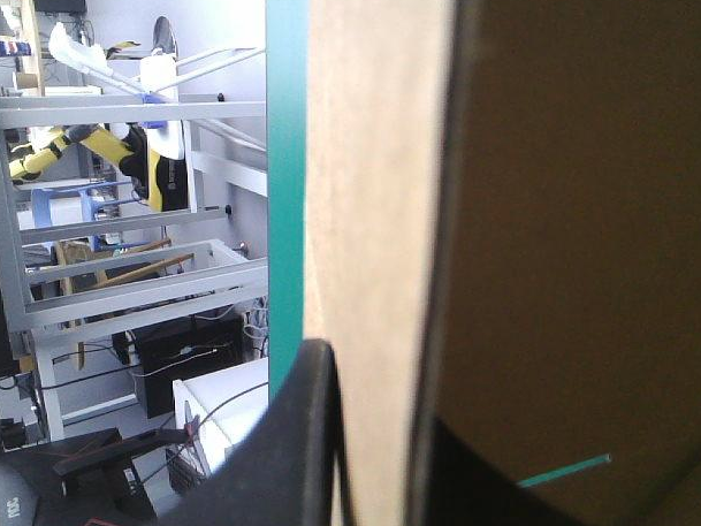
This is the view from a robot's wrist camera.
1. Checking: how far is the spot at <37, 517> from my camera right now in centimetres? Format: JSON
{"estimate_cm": 125}
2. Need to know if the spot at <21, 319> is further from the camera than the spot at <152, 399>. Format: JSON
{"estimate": false}
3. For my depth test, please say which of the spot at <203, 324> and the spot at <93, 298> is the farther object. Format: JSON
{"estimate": "spot at <203, 324>"}
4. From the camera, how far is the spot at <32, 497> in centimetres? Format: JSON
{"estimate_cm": 130}
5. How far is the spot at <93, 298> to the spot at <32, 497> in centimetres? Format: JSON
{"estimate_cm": 46}
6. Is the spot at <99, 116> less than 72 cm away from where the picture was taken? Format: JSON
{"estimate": false}
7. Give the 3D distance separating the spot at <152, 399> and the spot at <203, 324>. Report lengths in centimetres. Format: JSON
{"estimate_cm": 37}
